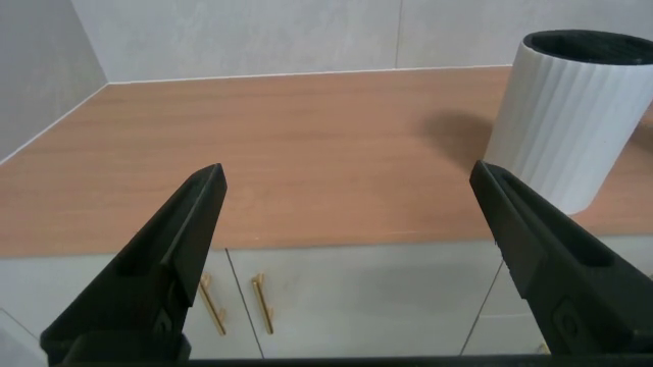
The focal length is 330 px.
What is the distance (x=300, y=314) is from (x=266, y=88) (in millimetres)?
557

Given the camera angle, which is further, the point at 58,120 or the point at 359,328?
the point at 58,120

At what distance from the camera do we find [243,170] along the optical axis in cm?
55.3

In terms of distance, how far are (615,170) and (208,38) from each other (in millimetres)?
912

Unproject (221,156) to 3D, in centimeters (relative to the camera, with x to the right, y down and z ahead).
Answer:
(-18.5, -5.6, 58.8)

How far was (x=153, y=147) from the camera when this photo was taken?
62.9 centimetres

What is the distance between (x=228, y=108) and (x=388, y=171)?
421mm

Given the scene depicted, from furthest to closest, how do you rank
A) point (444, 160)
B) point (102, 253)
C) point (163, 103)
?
point (163, 103), point (444, 160), point (102, 253)

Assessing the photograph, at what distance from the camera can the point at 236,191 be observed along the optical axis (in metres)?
0.51

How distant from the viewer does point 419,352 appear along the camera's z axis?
688 millimetres

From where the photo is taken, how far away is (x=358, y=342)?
0.66 meters

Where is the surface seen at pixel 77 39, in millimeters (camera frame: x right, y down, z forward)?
(-601, -360, 780)

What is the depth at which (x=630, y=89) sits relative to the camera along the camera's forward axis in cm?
33.5

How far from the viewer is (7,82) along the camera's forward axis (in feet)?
2.04

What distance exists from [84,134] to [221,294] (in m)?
0.47

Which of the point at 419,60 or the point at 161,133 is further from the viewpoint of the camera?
the point at 419,60

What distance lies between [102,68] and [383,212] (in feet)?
2.89

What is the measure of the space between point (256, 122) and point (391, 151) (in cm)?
29.1

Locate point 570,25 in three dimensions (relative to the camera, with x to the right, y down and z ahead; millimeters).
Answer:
(630, -417, 827)

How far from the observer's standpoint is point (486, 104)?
0.72 m

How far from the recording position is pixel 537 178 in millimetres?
420

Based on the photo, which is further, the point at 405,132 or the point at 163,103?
the point at 163,103

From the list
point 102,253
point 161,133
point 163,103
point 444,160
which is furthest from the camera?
point 163,103
